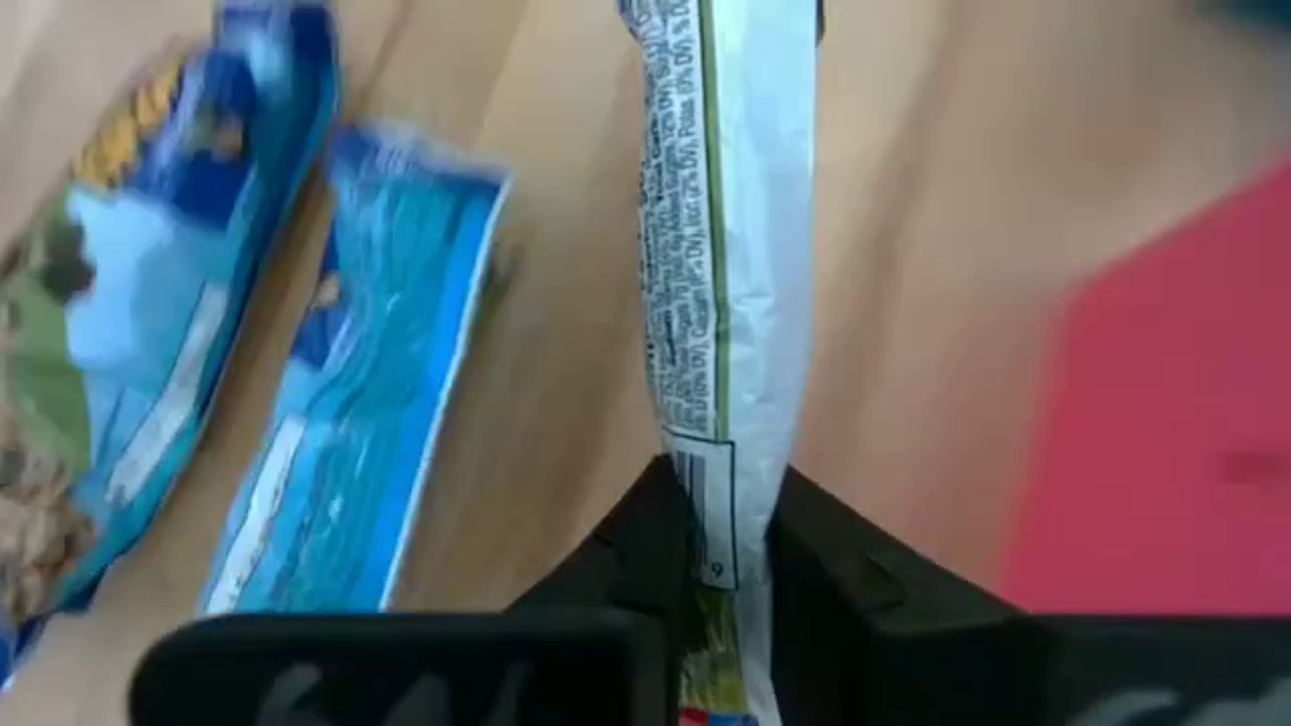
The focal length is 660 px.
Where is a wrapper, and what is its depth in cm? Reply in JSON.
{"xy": [721, 222], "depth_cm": 7.6}
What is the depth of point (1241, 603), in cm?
8.1
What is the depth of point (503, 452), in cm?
13.1
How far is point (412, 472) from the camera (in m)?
0.107
